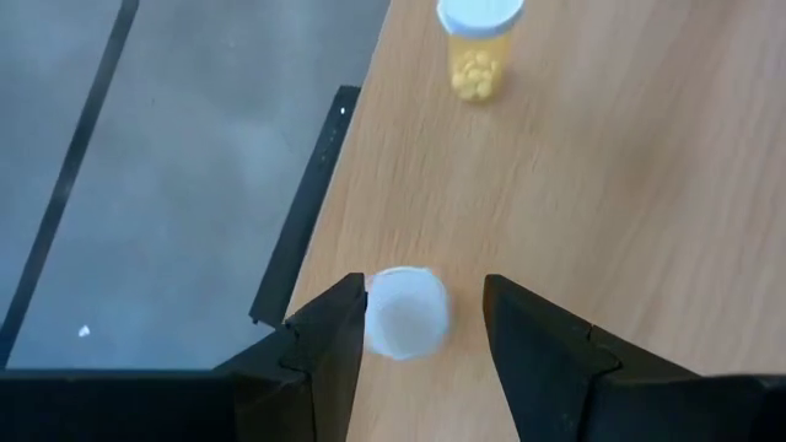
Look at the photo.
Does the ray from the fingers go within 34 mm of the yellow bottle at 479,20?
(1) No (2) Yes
1
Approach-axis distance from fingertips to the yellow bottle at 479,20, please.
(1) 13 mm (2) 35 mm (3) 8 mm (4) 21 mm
2
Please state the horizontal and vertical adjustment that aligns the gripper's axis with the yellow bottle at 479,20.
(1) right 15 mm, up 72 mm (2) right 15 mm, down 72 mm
1
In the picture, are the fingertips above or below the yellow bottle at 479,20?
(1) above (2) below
2
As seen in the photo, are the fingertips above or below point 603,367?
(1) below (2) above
2
